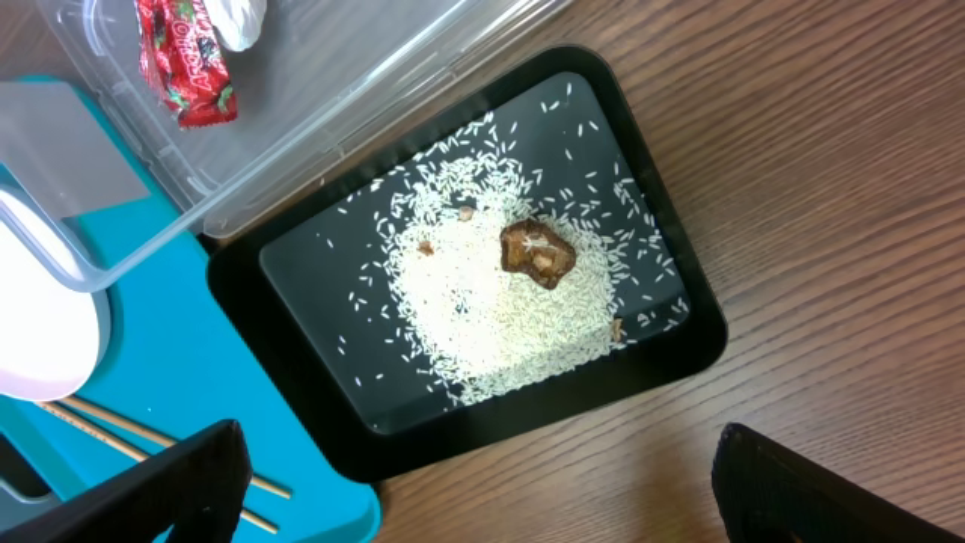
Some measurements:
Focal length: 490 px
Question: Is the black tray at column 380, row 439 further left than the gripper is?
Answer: yes

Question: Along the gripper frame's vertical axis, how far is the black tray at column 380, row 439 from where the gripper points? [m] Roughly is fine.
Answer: 0.20 meters down

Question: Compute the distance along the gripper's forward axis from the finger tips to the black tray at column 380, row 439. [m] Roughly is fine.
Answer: 0.21 meters

